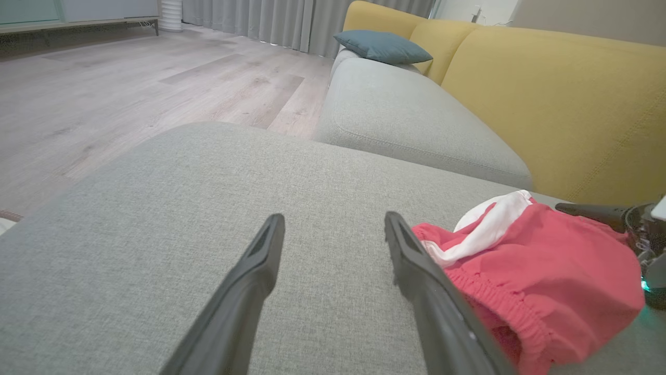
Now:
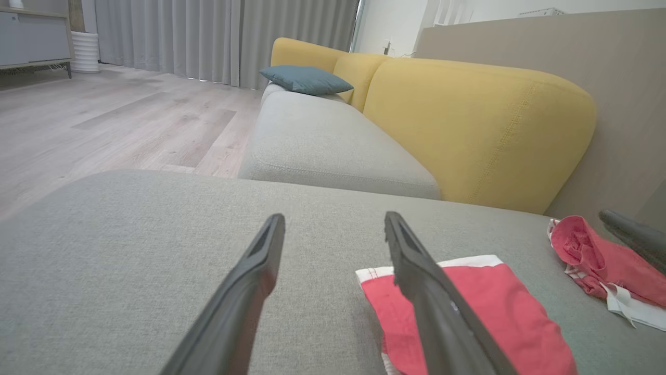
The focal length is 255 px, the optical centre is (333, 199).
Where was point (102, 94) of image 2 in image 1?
[185, 52]
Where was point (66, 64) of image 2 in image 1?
[154, 22]
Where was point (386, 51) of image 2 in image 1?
[474, 18]
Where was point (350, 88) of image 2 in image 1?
[429, 59]
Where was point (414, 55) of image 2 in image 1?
[510, 24]
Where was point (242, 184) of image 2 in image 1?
[330, 148]
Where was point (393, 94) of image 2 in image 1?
[483, 67]
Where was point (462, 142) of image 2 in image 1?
[571, 130]
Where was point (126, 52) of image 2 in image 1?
[205, 13]
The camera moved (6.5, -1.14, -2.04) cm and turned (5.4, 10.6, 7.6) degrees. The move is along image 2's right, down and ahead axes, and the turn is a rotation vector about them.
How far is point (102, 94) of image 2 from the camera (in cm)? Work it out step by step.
Same point in image 1: (185, 52)
Lens distortion: too large to triangulate
Depth ~ 188.2 cm
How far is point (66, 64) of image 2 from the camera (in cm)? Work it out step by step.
Same point in image 1: (154, 22)
Lens distortion: too large to triangulate
Depth ~ 209.8 cm
